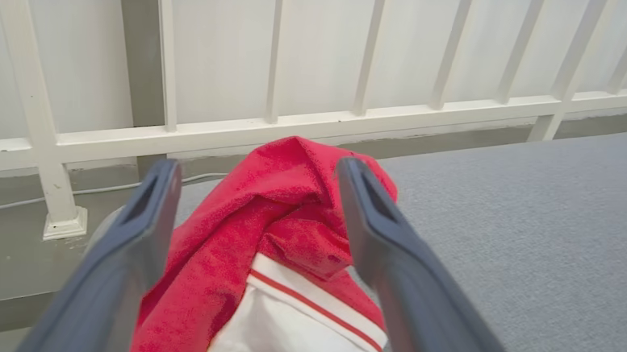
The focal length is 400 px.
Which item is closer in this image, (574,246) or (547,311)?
(547,311)

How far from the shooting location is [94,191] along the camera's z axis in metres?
0.701

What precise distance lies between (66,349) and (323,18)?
0.927 m

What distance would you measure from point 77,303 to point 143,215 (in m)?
0.024

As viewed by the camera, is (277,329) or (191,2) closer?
(277,329)

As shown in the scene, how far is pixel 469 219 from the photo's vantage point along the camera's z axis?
360 millimetres

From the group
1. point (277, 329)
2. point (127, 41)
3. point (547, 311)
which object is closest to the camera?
point (277, 329)

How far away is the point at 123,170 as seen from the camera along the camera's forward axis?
2.519 ft

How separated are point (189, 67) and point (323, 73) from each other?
1.039 ft

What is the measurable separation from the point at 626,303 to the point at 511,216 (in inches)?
3.71

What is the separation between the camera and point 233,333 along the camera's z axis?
21.8cm

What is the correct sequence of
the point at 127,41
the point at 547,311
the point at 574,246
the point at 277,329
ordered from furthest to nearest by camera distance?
the point at 127,41 → the point at 574,246 → the point at 547,311 → the point at 277,329

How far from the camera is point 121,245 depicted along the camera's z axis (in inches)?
2.97

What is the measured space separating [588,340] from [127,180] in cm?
72.1

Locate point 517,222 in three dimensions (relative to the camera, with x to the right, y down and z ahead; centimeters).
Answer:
(16.9, 3.8, 36.8)

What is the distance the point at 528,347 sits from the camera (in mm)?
270

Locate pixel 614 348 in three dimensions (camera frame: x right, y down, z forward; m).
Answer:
(0.184, 0.106, 0.280)

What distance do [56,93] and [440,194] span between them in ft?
2.548

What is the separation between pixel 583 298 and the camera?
1.015 feet

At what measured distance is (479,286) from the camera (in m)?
0.303

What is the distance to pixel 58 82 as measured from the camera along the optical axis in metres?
0.741

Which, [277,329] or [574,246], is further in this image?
[574,246]

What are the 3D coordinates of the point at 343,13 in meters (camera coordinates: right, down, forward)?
(0.069, -0.376, 0.909)
